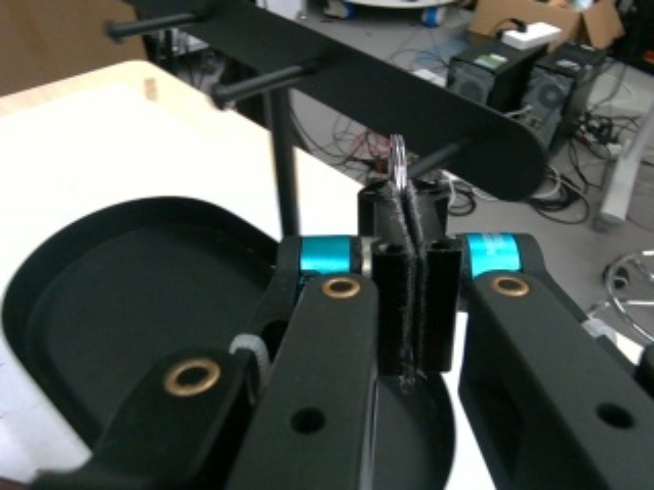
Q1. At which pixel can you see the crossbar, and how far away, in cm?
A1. (x=360, y=86), 15.7 cm

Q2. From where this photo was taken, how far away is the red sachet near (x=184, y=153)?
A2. No red sachet in view, so I can't say.

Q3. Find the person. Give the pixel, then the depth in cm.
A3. I can't spot any person.

